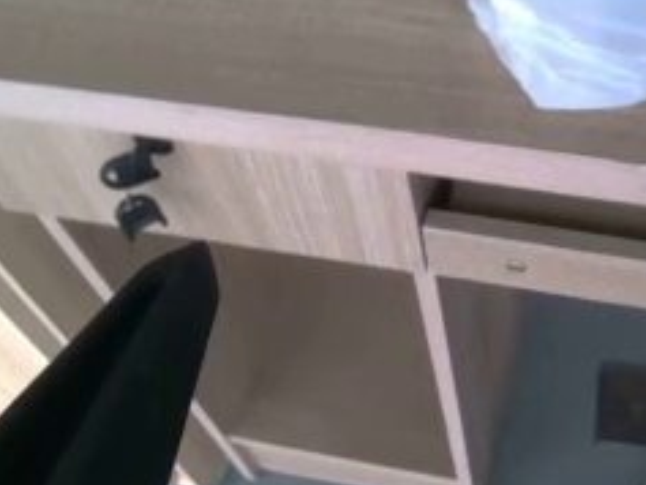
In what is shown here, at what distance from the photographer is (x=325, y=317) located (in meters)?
1.068

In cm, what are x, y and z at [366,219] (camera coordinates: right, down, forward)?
(2.7, -1.3, 52.7)

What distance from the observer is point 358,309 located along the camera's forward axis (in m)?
1.066

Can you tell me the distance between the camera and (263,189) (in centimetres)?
53.1

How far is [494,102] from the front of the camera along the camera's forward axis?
43.0cm

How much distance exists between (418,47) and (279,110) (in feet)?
0.258

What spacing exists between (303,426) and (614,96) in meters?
0.689

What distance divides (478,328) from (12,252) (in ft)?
1.247

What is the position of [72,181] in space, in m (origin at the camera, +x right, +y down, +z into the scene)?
(-0.153, -0.037, 0.586)

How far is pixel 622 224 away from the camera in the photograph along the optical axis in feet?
1.619

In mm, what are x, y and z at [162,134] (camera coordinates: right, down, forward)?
(-82, -55, 487)

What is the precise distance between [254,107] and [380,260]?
0.493ft

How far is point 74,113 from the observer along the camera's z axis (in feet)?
1.626

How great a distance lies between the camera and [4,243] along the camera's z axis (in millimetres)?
692

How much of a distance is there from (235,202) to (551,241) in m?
0.191

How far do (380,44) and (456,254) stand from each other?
138mm

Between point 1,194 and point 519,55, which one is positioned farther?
point 1,194

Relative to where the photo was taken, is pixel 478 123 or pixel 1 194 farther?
pixel 1 194

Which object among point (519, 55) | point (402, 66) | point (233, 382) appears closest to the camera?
point (519, 55)

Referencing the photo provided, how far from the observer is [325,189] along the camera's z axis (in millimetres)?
512

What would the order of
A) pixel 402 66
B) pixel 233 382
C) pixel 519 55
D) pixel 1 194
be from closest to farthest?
1. pixel 519 55
2. pixel 402 66
3. pixel 1 194
4. pixel 233 382

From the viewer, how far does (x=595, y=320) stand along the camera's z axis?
113.6 cm
